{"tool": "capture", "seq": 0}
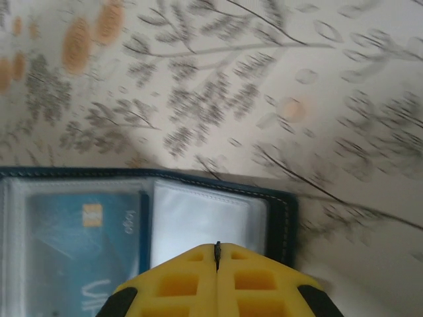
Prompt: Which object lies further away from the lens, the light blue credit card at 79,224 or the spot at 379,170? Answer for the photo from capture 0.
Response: It's the light blue credit card at 79,224.

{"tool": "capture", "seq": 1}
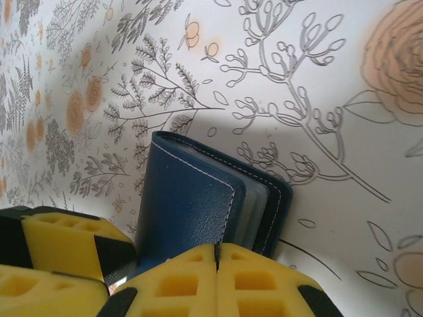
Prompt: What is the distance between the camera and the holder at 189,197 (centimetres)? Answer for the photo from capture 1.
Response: Close to 10.6 centimetres.

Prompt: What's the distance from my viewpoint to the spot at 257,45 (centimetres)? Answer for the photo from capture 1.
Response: About 11.3 centimetres.

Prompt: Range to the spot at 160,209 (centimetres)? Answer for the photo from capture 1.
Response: Roughly 12.1 centimetres.

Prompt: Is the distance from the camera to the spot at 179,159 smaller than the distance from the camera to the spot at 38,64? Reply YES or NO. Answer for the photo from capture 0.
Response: YES

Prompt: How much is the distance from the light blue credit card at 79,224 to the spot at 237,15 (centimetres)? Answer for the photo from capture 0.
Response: 12.1 centimetres

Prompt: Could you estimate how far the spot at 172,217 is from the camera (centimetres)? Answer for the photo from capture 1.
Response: 11.5 centimetres or so.

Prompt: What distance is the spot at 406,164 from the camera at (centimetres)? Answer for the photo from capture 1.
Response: Depth: 7.9 centimetres.

